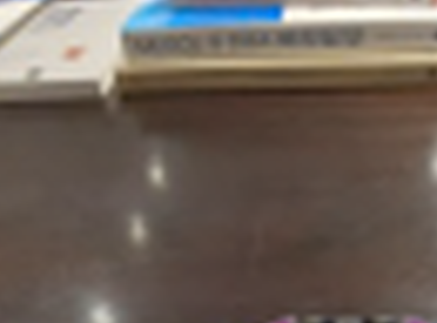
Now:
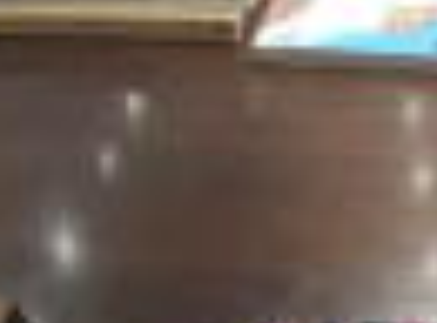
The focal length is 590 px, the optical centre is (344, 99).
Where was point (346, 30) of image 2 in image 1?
out of view
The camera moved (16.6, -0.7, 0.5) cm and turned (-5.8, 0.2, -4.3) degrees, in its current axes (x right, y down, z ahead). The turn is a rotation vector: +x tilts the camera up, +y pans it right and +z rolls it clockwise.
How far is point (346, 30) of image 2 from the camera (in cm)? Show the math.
In image 1: out of view, so can't triangulate
Estimated depth ≈ 45.0 cm
